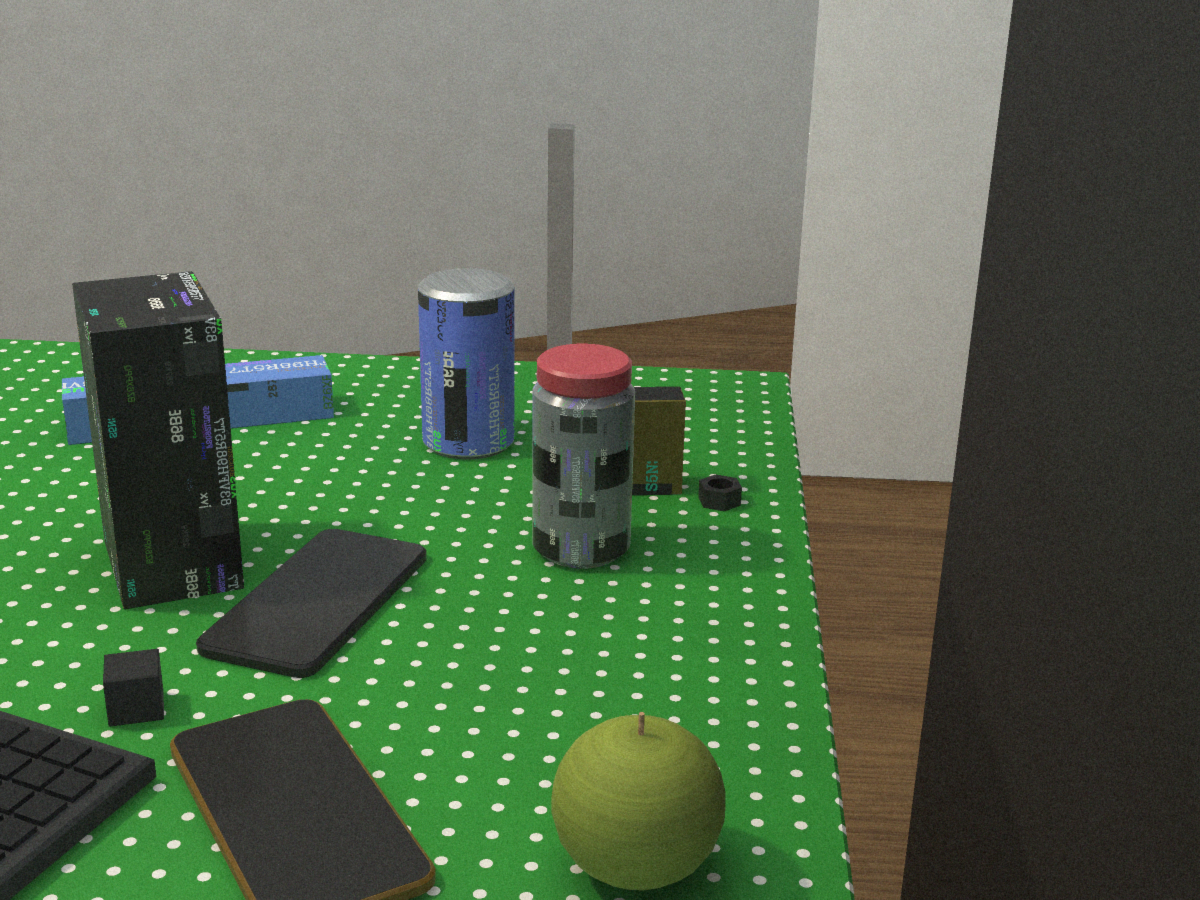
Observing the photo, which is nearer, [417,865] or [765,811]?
[417,865]

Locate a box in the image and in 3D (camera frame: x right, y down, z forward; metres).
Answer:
[160, 436], at (-0.242, -0.007, 0.838)

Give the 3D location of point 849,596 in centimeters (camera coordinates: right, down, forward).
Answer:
(44.3, 26.0, 270.0)

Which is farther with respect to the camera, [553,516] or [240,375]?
[240,375]

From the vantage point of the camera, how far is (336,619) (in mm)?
848

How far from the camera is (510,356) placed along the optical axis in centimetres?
105.7

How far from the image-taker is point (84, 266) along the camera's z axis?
11.151 ft

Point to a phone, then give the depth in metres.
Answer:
(312, 603), 0.864 metres

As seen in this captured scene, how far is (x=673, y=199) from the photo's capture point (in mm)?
3931

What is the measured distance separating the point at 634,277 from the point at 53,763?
3335 mm

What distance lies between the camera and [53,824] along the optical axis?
670mm

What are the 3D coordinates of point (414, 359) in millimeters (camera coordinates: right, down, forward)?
(-152, -74, 1250)

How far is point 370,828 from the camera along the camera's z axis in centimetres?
68.1

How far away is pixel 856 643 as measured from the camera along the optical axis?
8.375ft

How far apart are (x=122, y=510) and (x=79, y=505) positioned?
16.3 centimetres

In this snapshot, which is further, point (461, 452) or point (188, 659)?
point (461, 452)

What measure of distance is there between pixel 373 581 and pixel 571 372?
0.168 m

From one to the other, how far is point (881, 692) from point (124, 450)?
177.7cm

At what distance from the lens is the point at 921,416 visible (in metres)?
3.090
